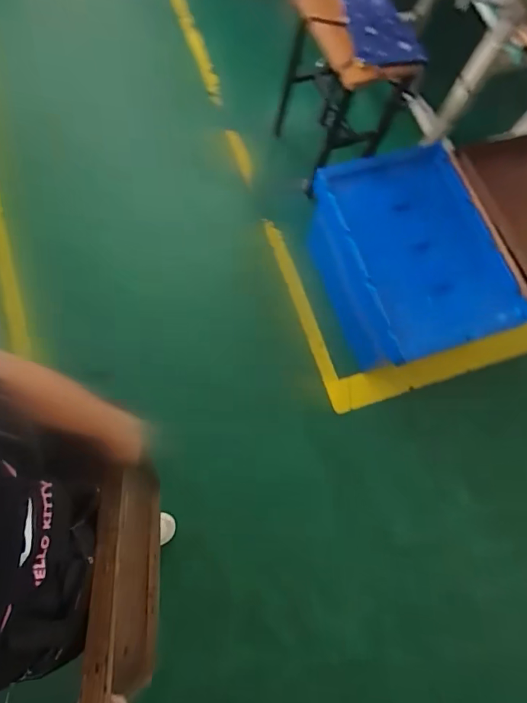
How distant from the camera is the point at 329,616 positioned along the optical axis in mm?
1233

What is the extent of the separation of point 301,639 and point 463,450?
71.1cm

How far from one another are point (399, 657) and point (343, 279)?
1.011 m

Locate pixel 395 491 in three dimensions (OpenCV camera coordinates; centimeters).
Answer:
(39.0, 42.4, 135.4)

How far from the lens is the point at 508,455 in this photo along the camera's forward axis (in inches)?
52.00

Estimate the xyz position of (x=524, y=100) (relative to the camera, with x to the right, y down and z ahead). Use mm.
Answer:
(670, -648, 1216)

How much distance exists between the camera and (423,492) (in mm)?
1331

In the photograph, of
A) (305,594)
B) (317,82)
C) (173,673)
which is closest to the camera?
(173,673)

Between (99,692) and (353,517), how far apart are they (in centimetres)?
98.8

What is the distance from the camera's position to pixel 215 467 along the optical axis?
1.413 meters

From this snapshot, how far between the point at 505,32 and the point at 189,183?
1.542m

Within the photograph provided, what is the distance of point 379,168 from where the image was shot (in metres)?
1.269

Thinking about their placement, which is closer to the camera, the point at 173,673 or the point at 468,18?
the point at 173,673

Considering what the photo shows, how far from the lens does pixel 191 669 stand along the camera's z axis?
3.771 ft

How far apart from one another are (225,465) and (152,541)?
44.8cm

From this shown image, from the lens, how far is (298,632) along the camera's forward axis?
122.1 cm

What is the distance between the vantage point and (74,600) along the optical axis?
49.4 cm

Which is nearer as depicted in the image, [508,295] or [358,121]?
[508,295]

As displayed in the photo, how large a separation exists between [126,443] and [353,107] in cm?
120.9

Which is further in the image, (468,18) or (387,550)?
(468,18)

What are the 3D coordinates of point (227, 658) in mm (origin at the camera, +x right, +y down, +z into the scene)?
(-103, 836, 1181)

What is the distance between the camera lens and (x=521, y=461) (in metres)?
1.301

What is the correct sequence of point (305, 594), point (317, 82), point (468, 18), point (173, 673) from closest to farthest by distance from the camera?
point (173, 673) → point (305, 594) → point (317, 82) → point (468, 18)
